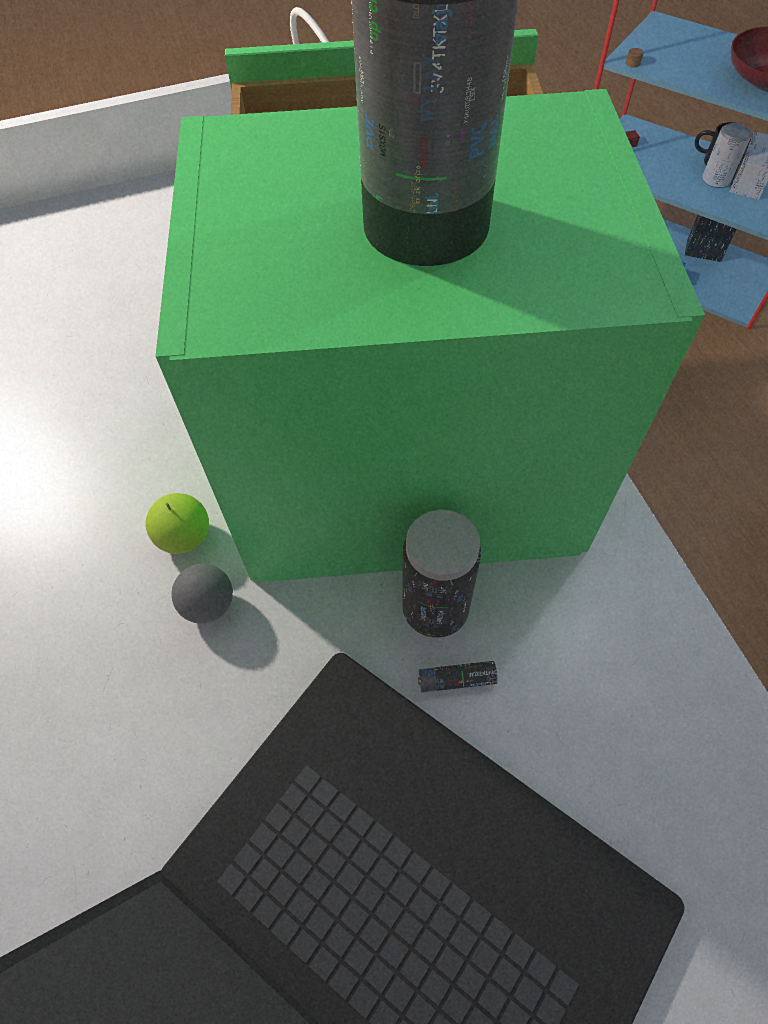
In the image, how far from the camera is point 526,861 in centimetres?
56.8

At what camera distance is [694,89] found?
146.2 cm

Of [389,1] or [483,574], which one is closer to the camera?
[389,1]

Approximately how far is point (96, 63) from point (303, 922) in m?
2.86

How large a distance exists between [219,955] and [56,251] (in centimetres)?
88.2

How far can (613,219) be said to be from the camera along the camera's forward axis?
1.618ft

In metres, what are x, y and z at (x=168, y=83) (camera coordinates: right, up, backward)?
(-0.732, 1.455, -2.405)

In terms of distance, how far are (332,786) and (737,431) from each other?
1.39 metres

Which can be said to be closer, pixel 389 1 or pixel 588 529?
pixel 389 1

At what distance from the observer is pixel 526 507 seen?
626mm

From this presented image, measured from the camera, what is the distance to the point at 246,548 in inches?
25.52

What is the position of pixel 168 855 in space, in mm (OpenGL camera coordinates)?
(-178, -284, -586)

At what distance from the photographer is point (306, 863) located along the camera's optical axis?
0.57 metres

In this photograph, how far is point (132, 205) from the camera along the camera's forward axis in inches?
40.11

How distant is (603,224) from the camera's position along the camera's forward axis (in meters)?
0.49

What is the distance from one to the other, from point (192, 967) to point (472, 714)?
292mm

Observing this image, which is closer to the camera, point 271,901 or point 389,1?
point 389,1

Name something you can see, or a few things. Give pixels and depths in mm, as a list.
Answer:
- jar (439, 572): 558 mm
- laptop (361, 894): 557 mm
